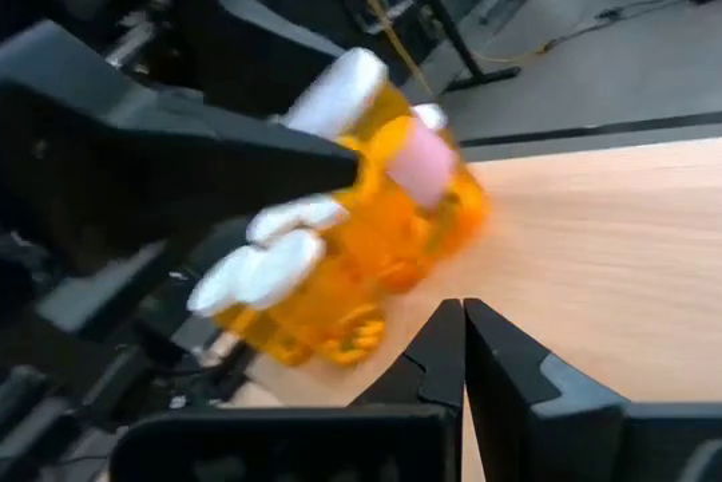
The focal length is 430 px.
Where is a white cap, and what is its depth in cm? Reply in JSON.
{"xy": [278, 272], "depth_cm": 20.1}
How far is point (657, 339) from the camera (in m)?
0.141
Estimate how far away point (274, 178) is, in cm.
12.1
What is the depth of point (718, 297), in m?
0.139
